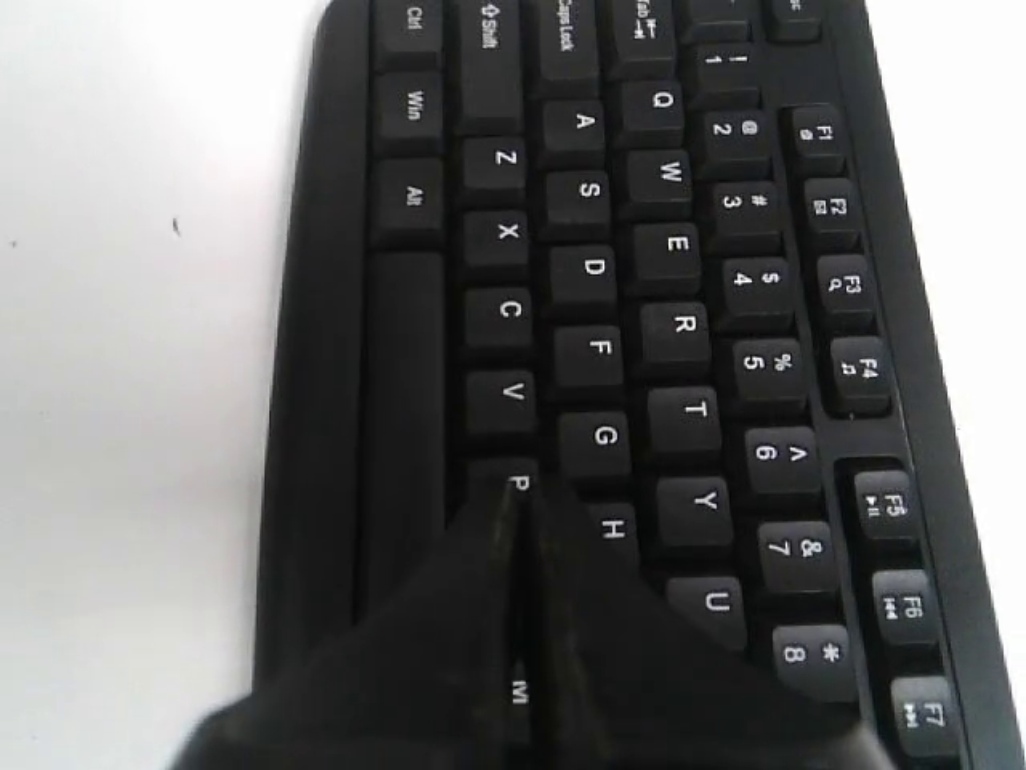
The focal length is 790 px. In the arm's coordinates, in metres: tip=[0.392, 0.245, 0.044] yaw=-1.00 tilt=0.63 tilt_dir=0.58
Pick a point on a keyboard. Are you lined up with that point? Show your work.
Keyboard: pixel (595, 344)
Spot straight below the gripper: (515, 575)
Offset right in the image ≈ 0.016 m
Offset up in the image ≈ 0.048 m
Image right, in the arm's axes = (cos(yaw), sin(yaw)) = (cos(-1.00), sin(-1.00)) = (0.540, -0.841)
Image up, in the arm's axes = (-sin(yaw), cos(yaw)) = (0.841, 0.540)
Move = offset right × image right + offset up × image up = 0.016 × (0.540, -0.841) + 0.048 × (0.841, 0.540) = (0.049, 0.012) m
New position = tip + move = (0.392, 0.245) + (0.049, 0.012) = (0.441, 0.257) m
Length of the move = √(0.049² + 0.012²) = 0.050 m
Lined up (within 0.02 m)? 0.050 ≥ 0.02, so no
